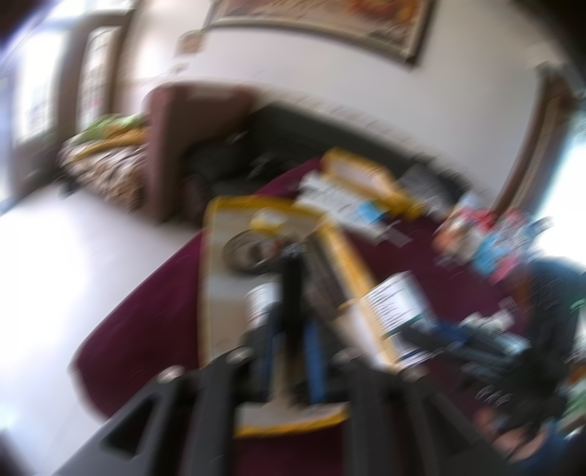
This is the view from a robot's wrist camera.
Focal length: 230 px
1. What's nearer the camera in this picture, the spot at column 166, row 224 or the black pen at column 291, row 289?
Of the spot at column 166, row 224 and the black pen at column 291, row 289, the camera is closer to the black pen at column 291, row 289.
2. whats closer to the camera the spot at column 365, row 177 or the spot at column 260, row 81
Comparing the spot at column 365, row 177 and the spot at column 260, row 81, the smaller distance from the camera belongs to the spot at column 365, row 177.
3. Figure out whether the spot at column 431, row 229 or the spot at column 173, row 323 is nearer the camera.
In this photo, of the spot at column 173, row 323 and the spot at column 431, row 229, the one closer to the camera is the spot at column 173, row 323.
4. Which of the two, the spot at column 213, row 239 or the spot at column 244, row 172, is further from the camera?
Of the spot at column 213, row 239 and the spot at column 244, row 172, the one with the larger depth is the spot at column 244, row 172.
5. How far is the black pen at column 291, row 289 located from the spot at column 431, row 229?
The segment joining the black pen at column 291, row 289 and the spot at column 431, row 229 has a length of 70.6 cm.
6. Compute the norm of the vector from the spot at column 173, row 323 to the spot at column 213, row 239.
Measured point to point, the spot at column 173, row 323 and the spot at column 213, row 239 are 12.3 cm apart.
